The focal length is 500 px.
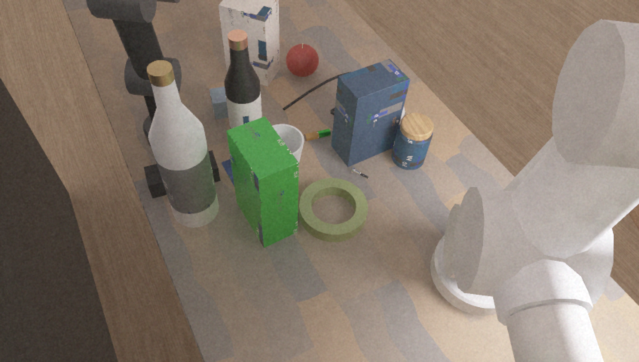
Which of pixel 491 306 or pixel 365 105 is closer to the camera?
pixel 491 306

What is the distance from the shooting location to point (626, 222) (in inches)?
71.04

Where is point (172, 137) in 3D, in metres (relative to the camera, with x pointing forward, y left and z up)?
(0.659, 0.195, 0.058)

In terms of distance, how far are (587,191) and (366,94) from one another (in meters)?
0.439

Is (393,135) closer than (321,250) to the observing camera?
No

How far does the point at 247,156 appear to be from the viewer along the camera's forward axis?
2.233ft

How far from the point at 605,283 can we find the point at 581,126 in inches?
6.45

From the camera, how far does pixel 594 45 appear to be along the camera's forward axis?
0.366 m

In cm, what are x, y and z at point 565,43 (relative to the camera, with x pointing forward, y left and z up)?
(245.8, -122.1, 68.3)

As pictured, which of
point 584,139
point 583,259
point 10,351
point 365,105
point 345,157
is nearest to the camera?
point 584,139

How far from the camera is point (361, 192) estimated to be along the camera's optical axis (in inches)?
33.39

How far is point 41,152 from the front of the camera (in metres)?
1.534

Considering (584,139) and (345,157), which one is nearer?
(584,139)

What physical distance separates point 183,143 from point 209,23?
592 millimetres

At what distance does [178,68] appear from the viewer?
0.834 metres

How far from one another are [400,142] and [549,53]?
189.5 cm

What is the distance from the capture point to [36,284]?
0.908 m

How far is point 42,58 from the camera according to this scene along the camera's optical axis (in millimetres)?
2201

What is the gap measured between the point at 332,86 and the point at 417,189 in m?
0.306

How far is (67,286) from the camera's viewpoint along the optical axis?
1.152 meters

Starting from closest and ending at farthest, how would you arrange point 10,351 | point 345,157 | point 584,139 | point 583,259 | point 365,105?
point 584,139 → point 583,259 → point 10,351 → point 365,105 → point 345,157

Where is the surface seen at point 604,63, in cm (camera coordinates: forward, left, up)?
(34.9, -20.1, 8.3)

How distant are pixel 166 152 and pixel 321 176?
1.020ft
